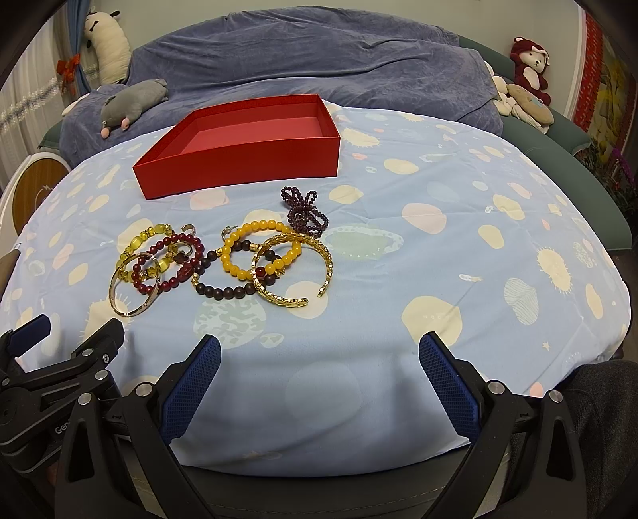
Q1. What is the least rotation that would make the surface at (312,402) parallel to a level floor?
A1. approximately 0°

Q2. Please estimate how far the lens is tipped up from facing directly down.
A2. approximately 40°

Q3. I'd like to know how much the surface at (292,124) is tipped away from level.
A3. approximately 2°

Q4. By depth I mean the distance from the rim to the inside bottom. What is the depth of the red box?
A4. approximately 4.7 cm

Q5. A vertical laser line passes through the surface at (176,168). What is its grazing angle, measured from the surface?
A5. approximately 0°

